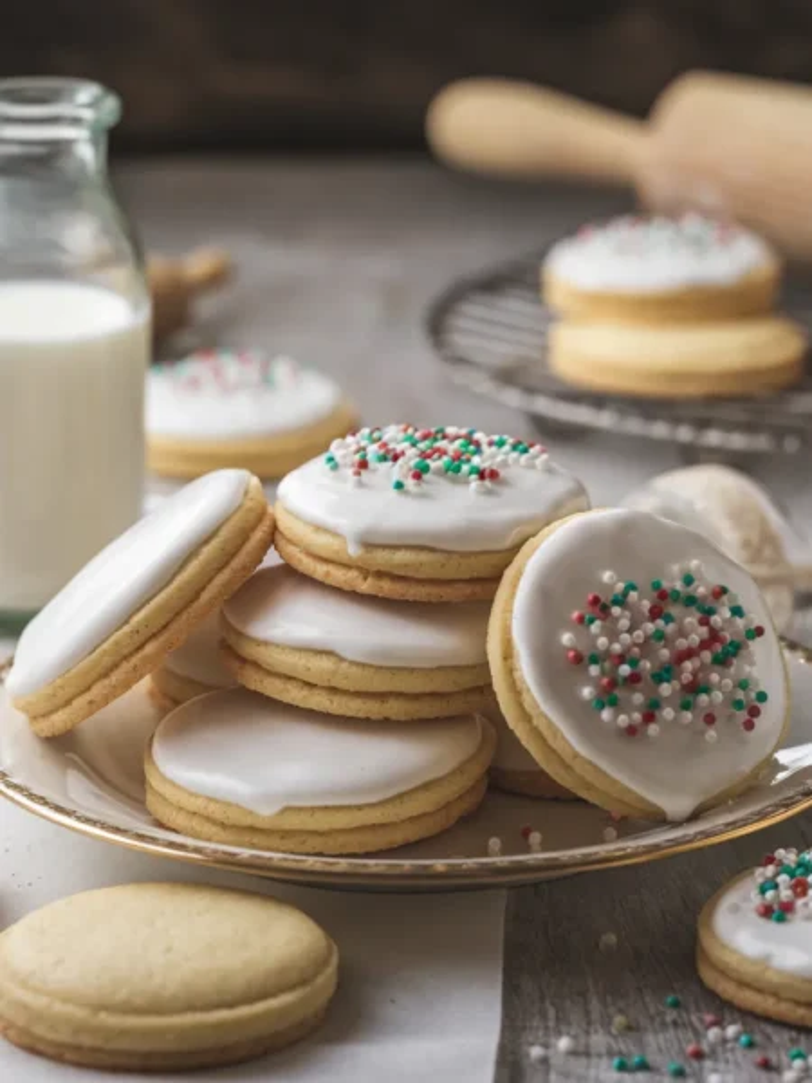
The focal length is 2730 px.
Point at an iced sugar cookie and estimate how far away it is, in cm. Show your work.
Position in the image: (309, 775)
Edge pixels: (147, 771), (482, 782)
Span in the image = sqrt((482 - 147)**2 + (782 - 771)**2) = 335 px
Physical span ~ 6.2 cm
Depth = focal length * physical span / span in the image = 2730 * 6.2 / 335 = 50.5 cm
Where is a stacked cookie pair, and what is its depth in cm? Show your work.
Position in the image: (670, 311)
Edge pixels: (542, 289), (803, 334)
Span in the image = sqrt((803 - 542)**2 + (334 - 289)**2) = 265 px
Physical span ~ 7.6 cm
Depth = focal length * physical span / span in the image = 2730 * 7.6 / 265 = 78.3 cm
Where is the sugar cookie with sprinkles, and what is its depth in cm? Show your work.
Position in the image: (419, 511)
Edge pixels: (278, 526), (585, 493)
Span in the image = sqrt((585 - 278)**2 + (526 - 493)**2) = 309 px
Physical span ~ 5.9 cm
Depth = focal length * physical span / span in the image = 2730 * 5.9 / 309 = 52.1 cm
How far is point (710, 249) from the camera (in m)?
0.803
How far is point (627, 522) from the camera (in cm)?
51.3
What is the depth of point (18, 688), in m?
0.522
